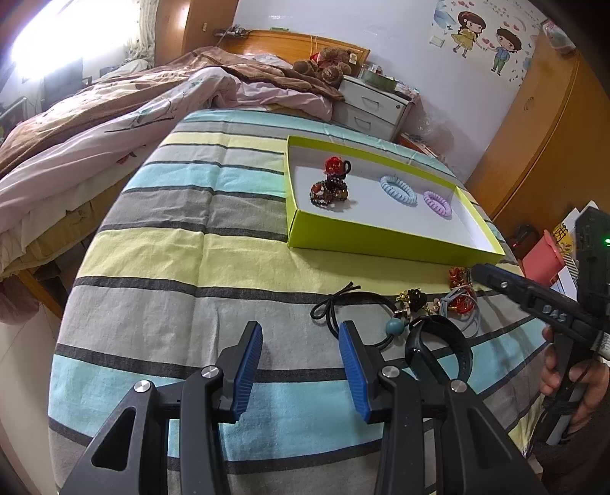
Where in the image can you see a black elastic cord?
[343,297]

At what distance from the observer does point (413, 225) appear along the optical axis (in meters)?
0.24

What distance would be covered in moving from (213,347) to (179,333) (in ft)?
0.07

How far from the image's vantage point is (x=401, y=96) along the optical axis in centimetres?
94.8

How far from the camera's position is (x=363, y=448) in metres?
0.10

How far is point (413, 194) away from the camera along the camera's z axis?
0.28 m

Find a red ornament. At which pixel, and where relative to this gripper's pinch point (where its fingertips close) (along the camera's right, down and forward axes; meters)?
(463, 303), offset (0.149, -0.001, 0.047)

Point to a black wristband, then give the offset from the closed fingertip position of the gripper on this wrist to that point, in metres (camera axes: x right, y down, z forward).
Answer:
[442,344], offset (0.112, 0.028, 0.026)

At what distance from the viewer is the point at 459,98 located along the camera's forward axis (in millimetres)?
1009

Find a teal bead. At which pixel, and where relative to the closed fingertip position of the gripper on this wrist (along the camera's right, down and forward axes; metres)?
(393,326), offset (0.062, 0.006, 0.016)

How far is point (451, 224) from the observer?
27.7 cm

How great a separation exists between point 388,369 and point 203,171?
0.23 metres

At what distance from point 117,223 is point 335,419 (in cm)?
20.9

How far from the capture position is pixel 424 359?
0.13 m

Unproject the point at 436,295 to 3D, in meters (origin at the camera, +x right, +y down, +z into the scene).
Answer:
(0.122, 0.026, 0.188)

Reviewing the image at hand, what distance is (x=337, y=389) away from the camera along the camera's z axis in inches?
4.76

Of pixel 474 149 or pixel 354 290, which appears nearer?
pixel 354 290

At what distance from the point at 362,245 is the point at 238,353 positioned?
0.13 m

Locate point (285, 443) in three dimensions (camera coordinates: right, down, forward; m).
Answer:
(-0.009, 0.090, 0.094)

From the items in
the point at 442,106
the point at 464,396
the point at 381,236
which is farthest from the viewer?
the point at 442,106

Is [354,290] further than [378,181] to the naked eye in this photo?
No
